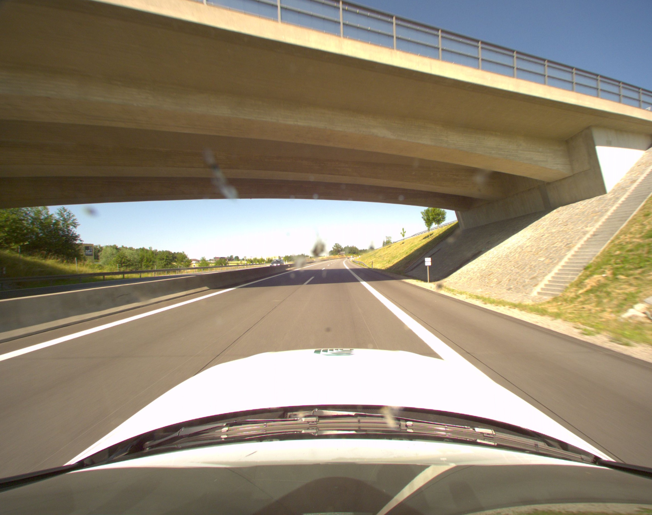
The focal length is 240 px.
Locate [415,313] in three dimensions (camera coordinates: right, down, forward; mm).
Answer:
(2309, 1526, 6598)

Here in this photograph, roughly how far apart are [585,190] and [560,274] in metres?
8.49

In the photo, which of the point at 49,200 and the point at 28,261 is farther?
the point at 28,261

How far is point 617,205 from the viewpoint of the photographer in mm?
12085

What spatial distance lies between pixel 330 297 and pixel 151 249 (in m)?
77.7

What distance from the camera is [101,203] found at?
17.3 meters

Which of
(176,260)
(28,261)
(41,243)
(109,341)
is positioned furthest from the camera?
(176,260)

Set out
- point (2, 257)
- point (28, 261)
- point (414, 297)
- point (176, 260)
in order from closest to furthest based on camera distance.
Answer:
point (414, 297), point (2, 257), point (28, 261), point (176, 260)

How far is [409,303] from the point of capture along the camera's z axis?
321 inches

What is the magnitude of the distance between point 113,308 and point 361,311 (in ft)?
23.5

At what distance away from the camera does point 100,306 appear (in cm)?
676

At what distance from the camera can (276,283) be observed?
49.6ft

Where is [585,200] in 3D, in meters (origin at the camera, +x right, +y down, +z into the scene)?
(15.46, -3.36, 14.81)

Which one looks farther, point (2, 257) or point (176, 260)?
point (176, 260)

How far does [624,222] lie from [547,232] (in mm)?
3408

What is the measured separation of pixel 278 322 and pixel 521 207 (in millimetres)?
22513

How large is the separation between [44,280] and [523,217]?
118ft

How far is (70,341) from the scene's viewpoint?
4694mm

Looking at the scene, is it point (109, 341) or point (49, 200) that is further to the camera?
point (49, 200)

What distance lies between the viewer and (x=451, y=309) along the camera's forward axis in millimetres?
6947

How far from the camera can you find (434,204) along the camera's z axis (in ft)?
82.7

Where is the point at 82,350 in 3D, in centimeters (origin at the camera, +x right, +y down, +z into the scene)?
(-428, 161, 421)

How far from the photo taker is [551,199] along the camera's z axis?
17040mm
